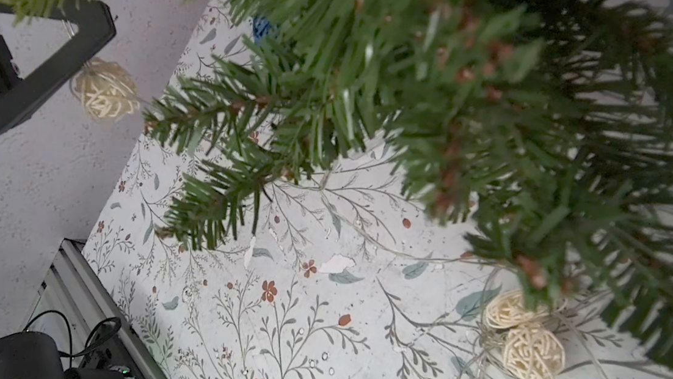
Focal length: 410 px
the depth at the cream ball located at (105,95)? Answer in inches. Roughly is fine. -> 8 inches
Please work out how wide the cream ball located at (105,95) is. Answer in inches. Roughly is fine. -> 1 inch
